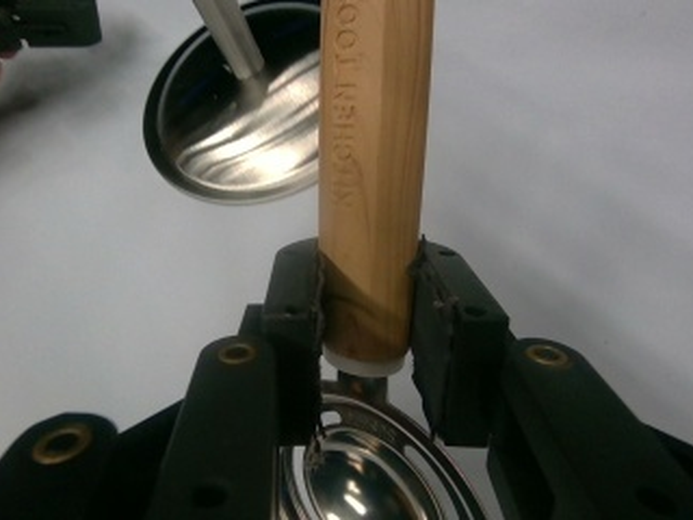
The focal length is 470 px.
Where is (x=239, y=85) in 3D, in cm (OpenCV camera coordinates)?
(-6.3, -10.1, 27.0)

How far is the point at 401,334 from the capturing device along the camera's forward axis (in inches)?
3.86

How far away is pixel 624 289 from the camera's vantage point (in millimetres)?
192

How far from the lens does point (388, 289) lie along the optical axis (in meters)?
0.095

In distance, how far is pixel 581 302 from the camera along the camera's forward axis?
0.635 ft

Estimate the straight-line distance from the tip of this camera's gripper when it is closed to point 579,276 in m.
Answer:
0.126

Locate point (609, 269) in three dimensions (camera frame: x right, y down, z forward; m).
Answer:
(0.106, 0.004, 0.196)

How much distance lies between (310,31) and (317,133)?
0.243 ft

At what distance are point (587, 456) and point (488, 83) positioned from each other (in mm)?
223

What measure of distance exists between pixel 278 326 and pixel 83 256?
0.720 feet

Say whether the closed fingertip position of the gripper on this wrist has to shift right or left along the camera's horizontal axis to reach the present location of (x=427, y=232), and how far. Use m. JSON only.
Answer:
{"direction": "right", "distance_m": 0.035}

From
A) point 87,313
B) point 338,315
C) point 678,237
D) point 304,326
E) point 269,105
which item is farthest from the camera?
point 269,105

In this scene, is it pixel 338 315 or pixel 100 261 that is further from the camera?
pixel 100 261

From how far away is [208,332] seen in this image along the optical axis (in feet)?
0.715

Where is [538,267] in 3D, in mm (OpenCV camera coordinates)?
(80, 3, 202)

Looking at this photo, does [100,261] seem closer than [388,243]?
No

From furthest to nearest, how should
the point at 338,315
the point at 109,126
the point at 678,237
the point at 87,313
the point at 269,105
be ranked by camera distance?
1. the point at 109,126
2. the point at 269,105
3. the point at 87,313
4. the point at 678,237
5. the point at 338,315

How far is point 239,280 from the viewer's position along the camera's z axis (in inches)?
8.88

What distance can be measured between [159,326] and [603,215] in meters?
0.207

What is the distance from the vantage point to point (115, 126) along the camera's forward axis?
0.281 m

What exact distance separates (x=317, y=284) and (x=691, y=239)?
0.591 feet

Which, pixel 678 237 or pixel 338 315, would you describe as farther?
pixel 678 237

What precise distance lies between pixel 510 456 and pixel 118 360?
7.99 inches

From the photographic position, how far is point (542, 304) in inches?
7.71

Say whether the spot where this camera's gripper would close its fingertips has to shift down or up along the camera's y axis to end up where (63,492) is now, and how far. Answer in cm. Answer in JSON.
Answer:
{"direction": "down", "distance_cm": 1.9}

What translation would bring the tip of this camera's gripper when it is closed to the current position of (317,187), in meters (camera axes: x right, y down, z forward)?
(-0.017, -0.043, 0.125)

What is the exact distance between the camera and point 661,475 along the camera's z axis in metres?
0.052
